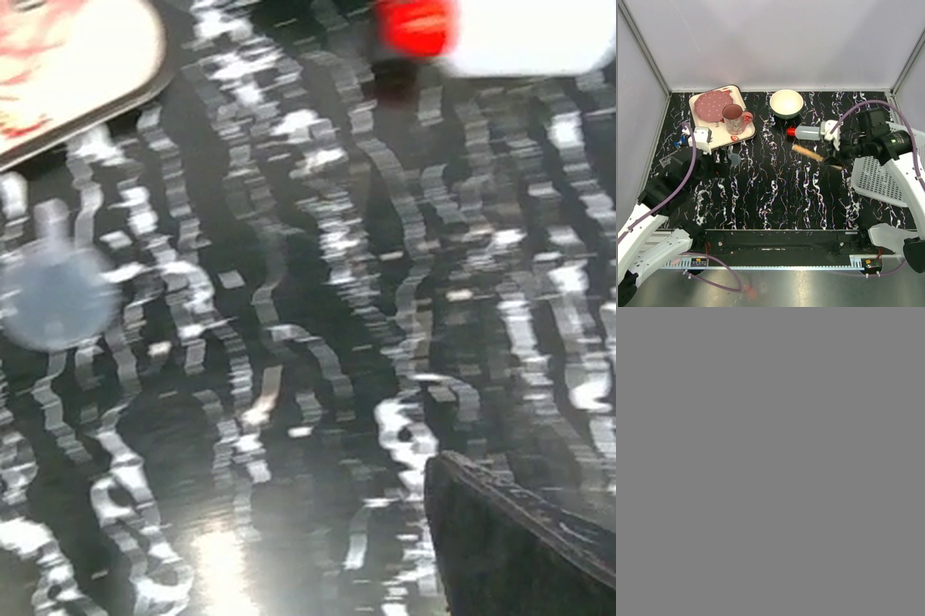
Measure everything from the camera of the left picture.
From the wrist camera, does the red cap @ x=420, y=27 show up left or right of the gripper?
right
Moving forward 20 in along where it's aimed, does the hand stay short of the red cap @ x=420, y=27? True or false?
false
